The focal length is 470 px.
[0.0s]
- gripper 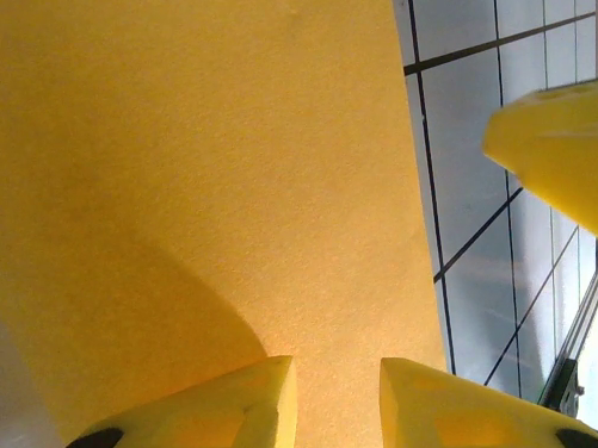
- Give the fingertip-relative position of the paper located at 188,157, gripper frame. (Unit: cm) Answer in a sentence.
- Move the gripper 3.7 cm to the left, 3.1 cm up and 4.1 cm forward.
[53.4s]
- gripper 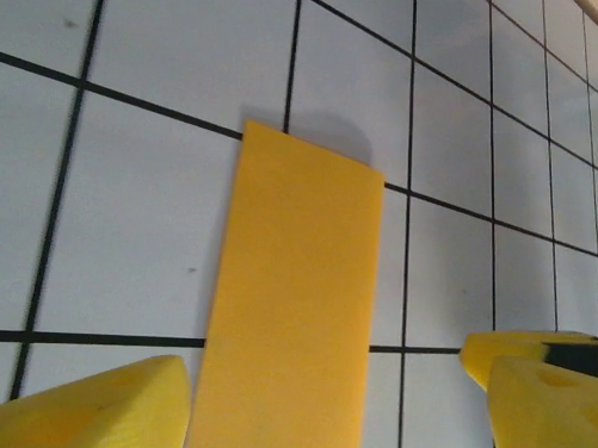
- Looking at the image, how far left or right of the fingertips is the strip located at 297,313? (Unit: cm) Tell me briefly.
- 1.8 cm to the left, roughly.
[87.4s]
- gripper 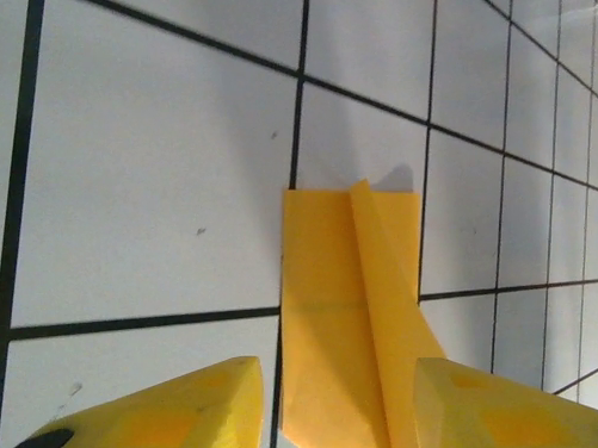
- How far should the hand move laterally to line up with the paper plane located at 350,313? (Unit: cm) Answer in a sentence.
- My estimate is 0.8 cm to the right.
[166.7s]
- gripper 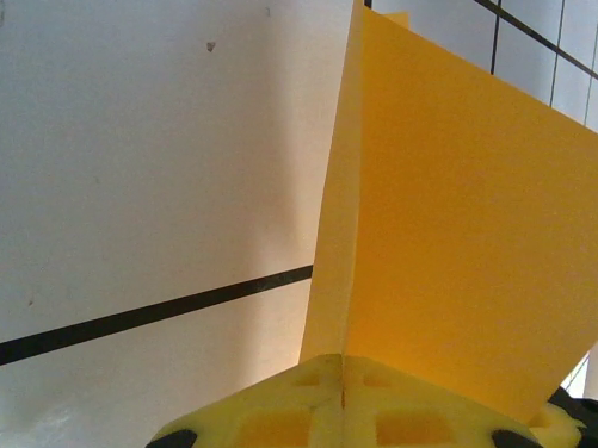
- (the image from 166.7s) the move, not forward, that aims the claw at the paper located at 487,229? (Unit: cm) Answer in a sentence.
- Move 3.2 cm to the right and 2.3 cm up to align with the paper located at 487,229.
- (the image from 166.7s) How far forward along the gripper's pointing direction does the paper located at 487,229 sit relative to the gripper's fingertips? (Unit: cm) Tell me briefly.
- Approx. 1.9 cm.
